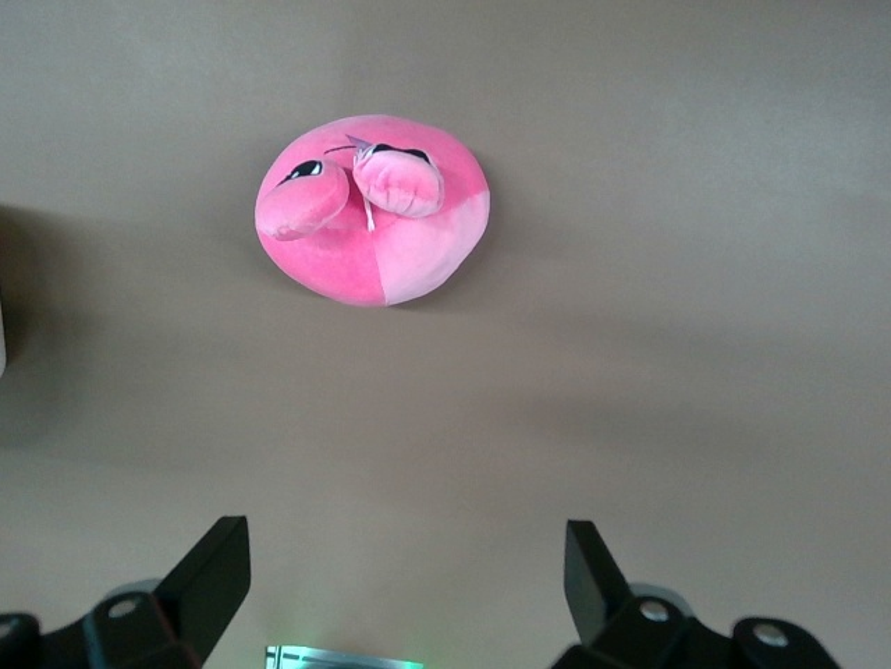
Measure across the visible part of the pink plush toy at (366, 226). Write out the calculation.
Real size ≈ 14.5 cm
Endpoints: (341, 301), (402, 119)
Apparent size = √((402 - 341)² + (301 - 119)²) = 192 px
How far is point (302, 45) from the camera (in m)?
0.463
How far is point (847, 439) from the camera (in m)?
0.575
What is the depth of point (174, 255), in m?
0.516
